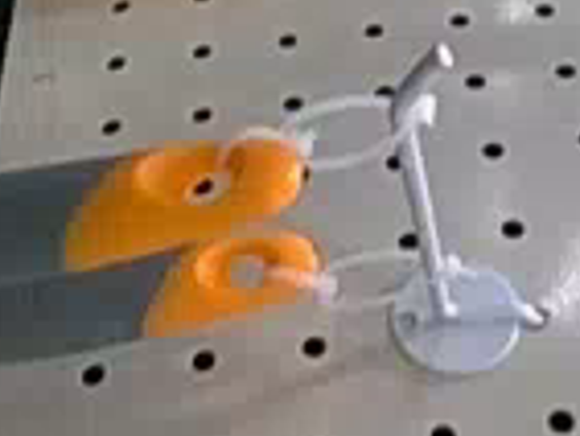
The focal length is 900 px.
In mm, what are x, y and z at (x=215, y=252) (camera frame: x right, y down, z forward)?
(-17, 8, 215)

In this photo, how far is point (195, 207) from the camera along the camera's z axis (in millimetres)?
156

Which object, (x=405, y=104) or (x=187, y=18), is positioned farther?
(x=187, y=18)

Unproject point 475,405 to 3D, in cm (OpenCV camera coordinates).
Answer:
(4.6, 4.6, 21.7)

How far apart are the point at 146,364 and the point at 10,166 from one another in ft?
0.286

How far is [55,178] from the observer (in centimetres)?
16.2

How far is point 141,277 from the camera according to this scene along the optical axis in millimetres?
207

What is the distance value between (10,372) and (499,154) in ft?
0.494

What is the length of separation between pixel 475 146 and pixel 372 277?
0.055 m

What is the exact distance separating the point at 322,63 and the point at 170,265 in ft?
0.361

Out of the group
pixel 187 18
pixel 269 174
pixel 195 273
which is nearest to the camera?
pixel 269 174

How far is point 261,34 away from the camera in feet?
0.995

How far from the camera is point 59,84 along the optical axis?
0.992 ft

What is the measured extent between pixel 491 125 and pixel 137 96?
0.372 feet

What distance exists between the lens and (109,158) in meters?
0.162

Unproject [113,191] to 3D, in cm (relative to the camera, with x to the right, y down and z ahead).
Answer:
(-3.0, -0.5, 15.7)

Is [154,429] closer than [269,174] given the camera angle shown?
No

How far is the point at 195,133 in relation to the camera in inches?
11.07

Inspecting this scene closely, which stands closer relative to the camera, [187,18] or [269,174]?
[269,174]

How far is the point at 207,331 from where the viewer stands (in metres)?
0.239

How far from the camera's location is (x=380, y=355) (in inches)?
8.99

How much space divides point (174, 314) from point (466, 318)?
7.4 cm

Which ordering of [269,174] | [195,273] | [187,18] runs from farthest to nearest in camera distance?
[187,18]
[195,273]
[269,174]
